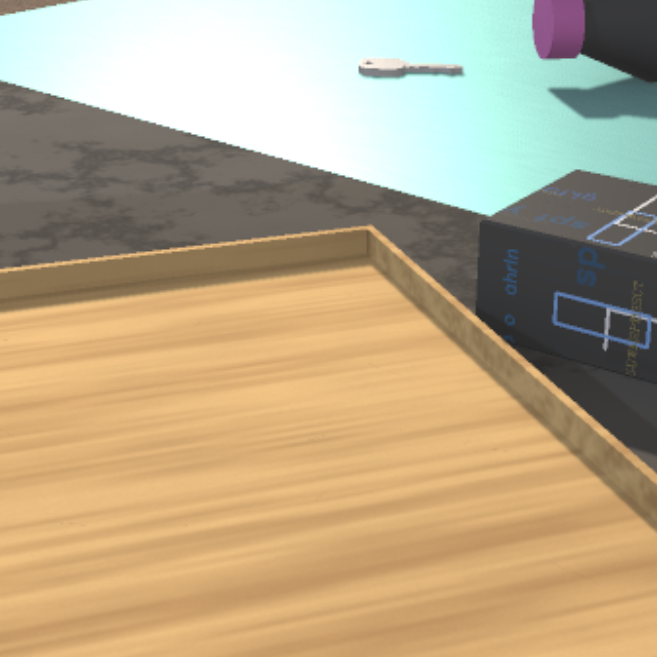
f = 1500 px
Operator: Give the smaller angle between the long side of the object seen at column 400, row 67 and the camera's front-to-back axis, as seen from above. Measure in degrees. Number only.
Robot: 85
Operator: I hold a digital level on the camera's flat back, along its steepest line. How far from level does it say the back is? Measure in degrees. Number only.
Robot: 66
